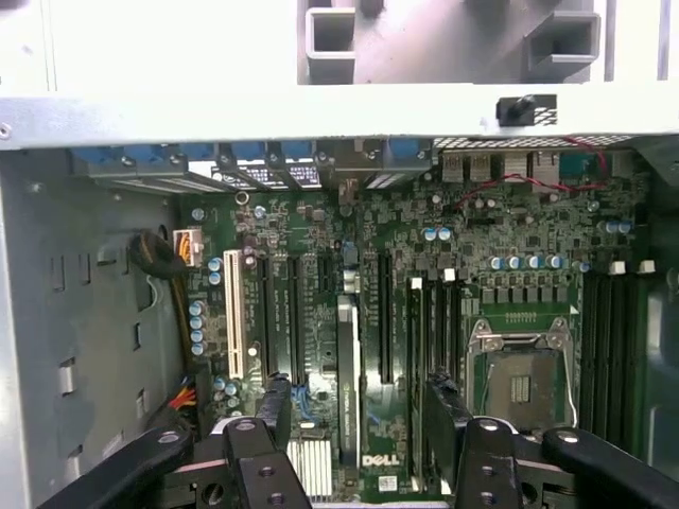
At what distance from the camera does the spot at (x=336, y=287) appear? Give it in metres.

0.287 metres

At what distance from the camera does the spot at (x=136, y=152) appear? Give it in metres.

0.162 metres

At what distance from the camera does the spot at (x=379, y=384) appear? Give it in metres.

0.292 metres

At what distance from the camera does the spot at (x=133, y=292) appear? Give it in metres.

0.226 metres

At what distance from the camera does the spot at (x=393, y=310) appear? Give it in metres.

0.288 metres

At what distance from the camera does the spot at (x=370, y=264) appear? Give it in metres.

0.286 metres

